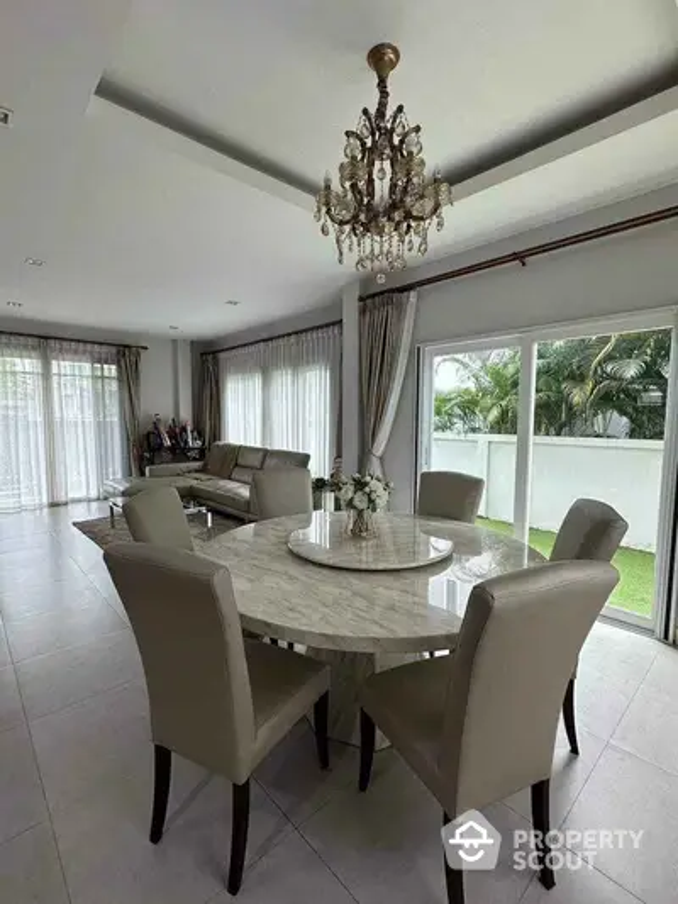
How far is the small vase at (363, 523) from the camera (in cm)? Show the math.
Endpoints: (361, 509), (361, 538)
Real span: about 13.9 cm
Span in the image = 538 - 509 = 29 px
Focal length: about 440 px
Depth = focal length * real span / span in the image = 440 * 13.9 / 29 = 210.9 cm
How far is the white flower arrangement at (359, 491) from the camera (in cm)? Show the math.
Endpoints: (336, 493), (390, 493)
Real span: about 24.8 cm
Span in the image = 390 - 336 = 54 px
Depth = focal length * real span / span in the image = 440 * 24.8 / 54 = 202.1 cm
